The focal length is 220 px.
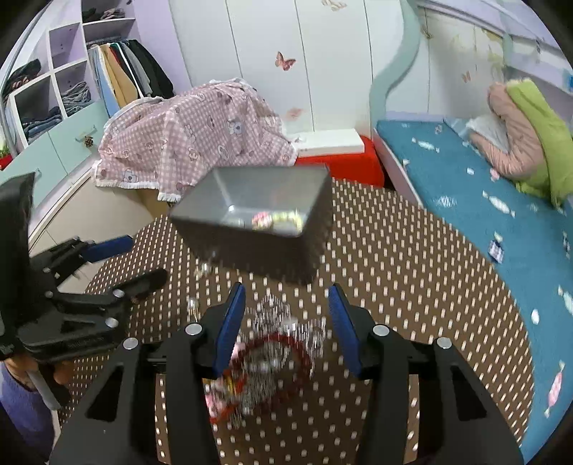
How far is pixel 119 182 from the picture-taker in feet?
2.517

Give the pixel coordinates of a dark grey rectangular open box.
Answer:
(258, 222)

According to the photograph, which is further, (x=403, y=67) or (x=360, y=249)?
(x=403, y=67)

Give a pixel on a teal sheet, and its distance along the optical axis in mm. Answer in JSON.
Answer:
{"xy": [448, 179], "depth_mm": 699}

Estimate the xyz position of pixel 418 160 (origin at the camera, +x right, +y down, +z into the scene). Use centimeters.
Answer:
(59.3, -32.8, 82.2)

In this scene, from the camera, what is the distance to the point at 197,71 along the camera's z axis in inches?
41.26

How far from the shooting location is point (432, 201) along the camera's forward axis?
0.632 meters

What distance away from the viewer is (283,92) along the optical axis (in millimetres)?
1169

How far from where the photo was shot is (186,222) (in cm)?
19.1

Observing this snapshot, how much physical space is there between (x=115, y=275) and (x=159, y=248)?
3.45 inches

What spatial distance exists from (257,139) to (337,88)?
61.6 centimetres

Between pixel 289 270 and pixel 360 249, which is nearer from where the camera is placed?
pixel 289 270

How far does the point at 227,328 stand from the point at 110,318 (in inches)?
3.15

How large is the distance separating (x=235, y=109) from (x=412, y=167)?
84.4 centimetres

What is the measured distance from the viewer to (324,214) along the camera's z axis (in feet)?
0.642

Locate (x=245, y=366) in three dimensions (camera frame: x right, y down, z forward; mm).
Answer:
(-30, 99, 140)

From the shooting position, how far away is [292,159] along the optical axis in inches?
44.87

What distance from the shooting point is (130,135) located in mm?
674

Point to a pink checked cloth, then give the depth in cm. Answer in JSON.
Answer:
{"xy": [190, 140], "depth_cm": 67.7}

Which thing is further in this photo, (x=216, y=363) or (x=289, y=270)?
(x=289, y=270)
